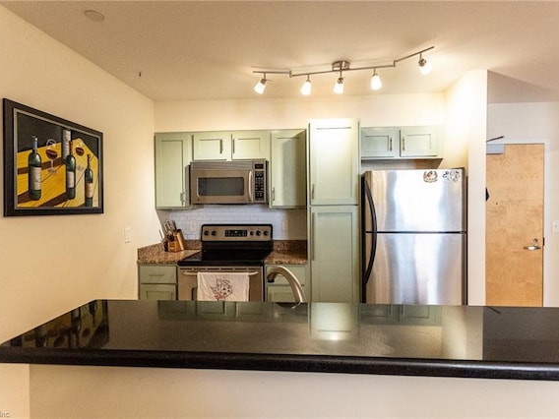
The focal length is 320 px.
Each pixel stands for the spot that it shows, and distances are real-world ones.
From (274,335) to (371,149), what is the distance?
243 centimetres

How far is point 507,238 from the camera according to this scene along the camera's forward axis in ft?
10.8

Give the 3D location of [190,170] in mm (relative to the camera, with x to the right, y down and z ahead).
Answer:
(-848, -372, 3109)

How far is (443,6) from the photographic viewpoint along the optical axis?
1.60 m

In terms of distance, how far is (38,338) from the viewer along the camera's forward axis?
35.5 inches

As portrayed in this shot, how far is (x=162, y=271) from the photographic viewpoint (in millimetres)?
2857

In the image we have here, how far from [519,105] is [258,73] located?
271 cm

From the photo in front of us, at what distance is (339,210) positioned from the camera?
2746 millimetres

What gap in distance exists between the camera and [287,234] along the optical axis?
3313 mm

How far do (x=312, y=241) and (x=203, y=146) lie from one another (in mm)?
1404

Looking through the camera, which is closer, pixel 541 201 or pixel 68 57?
pixel 68 57

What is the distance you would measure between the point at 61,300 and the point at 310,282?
1757 millimetres

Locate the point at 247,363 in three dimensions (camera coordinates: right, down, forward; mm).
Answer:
(-76, 372, 781)

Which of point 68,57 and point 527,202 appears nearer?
point 68,57

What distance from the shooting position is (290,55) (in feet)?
7.13

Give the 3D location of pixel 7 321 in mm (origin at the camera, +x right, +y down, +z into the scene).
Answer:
(-1322, 544, 1612)

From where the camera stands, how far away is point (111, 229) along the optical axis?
2.50 m

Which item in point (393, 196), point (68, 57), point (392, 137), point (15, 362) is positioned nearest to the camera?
point (15, 362)

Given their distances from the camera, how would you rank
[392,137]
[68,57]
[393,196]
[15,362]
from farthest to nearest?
[392,137]
[393,196]
[68,57]
[15,362]

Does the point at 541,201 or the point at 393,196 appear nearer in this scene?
the point at 393,196

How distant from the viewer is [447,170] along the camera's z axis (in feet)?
7.88

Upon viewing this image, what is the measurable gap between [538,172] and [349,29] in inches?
108

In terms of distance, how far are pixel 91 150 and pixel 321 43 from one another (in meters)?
1.68
